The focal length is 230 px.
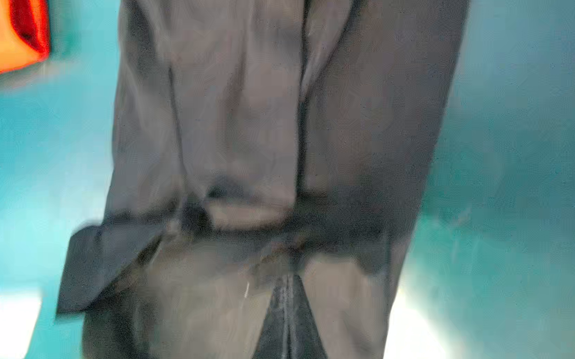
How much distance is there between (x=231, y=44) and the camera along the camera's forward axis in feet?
0.437

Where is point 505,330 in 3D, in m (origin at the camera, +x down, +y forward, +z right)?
(0.062, 0.110, 0.096)

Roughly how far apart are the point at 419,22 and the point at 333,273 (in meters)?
0.126

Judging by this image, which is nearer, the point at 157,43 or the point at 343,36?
the point at 343,36

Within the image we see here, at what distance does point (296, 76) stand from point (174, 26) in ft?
0.315

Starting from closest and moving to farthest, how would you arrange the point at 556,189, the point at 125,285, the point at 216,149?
1. the point at 556,189
2. the point at 216,149
3. the point at 125,285

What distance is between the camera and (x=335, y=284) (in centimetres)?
13.7

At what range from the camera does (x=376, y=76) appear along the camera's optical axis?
0.370ft

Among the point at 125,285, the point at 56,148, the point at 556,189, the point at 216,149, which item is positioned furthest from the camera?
the point at 56,148

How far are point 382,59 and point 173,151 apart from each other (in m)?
0.139

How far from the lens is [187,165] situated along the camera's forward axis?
6.03 inches

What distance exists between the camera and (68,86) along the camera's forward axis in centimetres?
22.3

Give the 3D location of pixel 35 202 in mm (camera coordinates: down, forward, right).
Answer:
(26, 279, -302)

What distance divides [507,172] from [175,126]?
18.2 centimetres

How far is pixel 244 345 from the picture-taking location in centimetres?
16.3

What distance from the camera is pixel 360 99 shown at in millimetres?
117

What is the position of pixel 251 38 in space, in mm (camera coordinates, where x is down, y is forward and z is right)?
(-75, 126, -20)

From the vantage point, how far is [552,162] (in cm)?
9.5

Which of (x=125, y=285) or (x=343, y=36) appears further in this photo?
(x=125, y=285)

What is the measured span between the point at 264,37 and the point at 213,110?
50mm

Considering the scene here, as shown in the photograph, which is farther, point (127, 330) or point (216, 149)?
point (127, 330)

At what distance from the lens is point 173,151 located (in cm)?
15.9

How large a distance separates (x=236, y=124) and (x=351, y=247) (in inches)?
3.63
